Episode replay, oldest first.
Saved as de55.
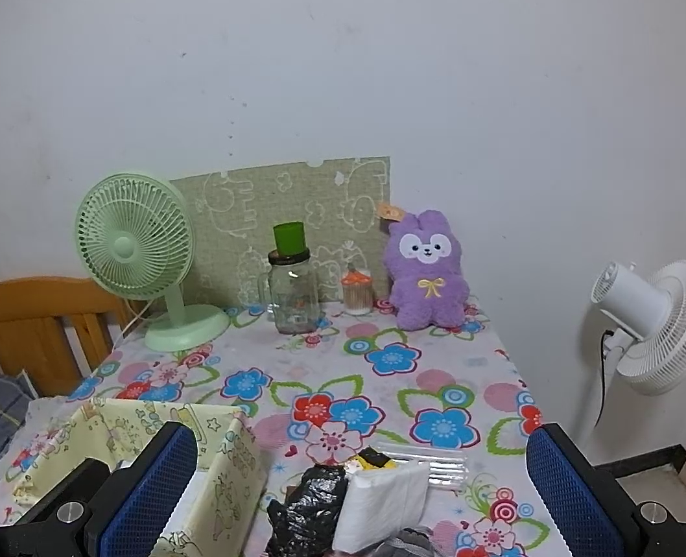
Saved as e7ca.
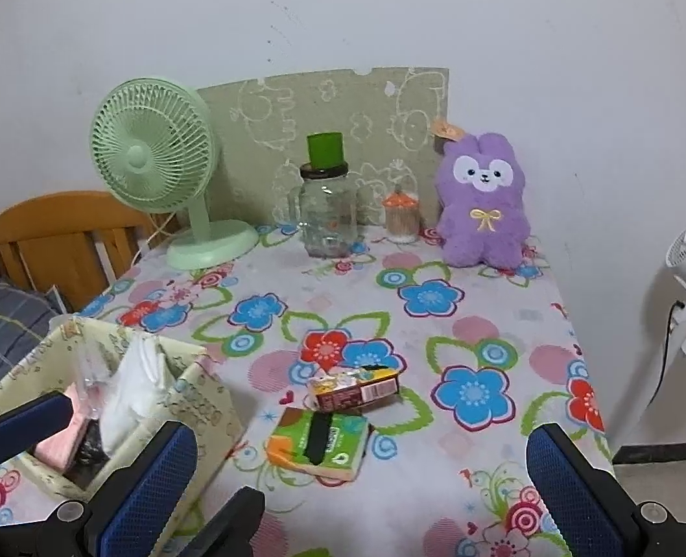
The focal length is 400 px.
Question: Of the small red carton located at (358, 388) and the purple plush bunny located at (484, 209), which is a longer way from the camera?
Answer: Between the purple plush bunny located at (484, 209) and the small red carton located at (358, 388), the one that lies farther from the camera is the purple plush bunny.

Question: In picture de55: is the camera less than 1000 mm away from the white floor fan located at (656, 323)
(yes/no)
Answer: Yes.

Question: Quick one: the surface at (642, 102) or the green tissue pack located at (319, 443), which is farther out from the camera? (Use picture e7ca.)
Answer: Of the green tissue pack located at (319, 443) and the surface at (642, 102), the more remote from the camera is the surface at (642, 102).

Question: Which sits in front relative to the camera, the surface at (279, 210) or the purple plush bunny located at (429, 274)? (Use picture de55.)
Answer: The surface at (279, 210) and the purple plush bunny located at (429, 274) differ in depth, and the closer of them is the purple plush bunny located at (429, 274).

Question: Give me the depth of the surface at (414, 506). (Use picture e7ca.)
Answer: As far as I can tell, the surface at (414, 506) is 257 mm from the camera.

